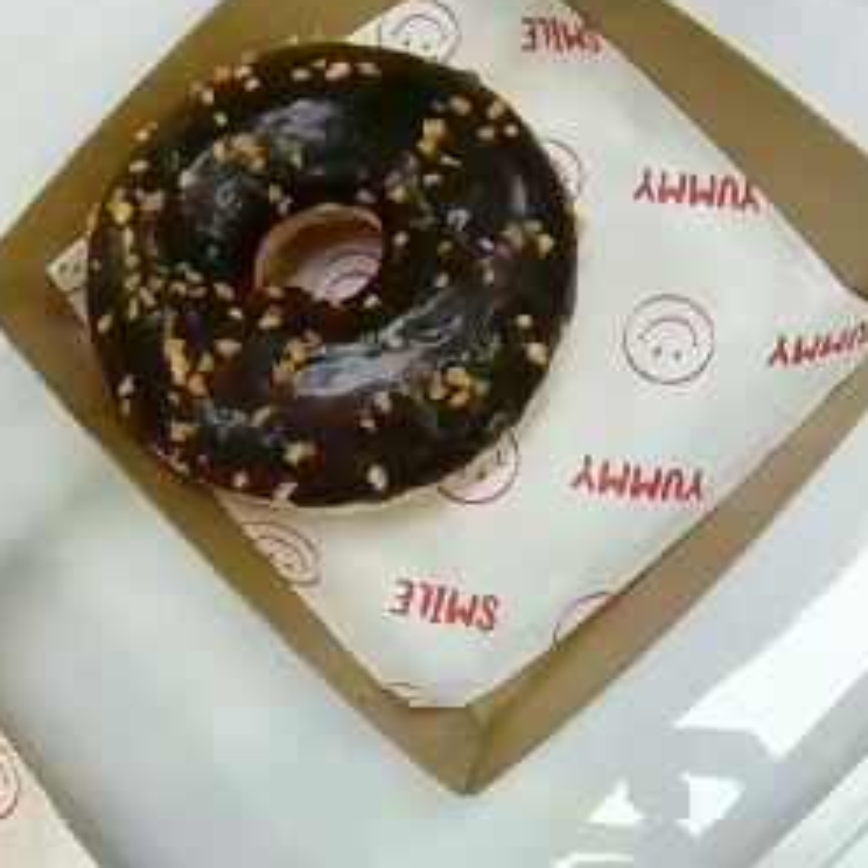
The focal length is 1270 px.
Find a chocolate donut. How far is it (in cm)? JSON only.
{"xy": [292, 397], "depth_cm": 21.3}
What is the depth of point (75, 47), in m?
0.277
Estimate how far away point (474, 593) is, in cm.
23.5
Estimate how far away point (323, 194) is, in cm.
22.7
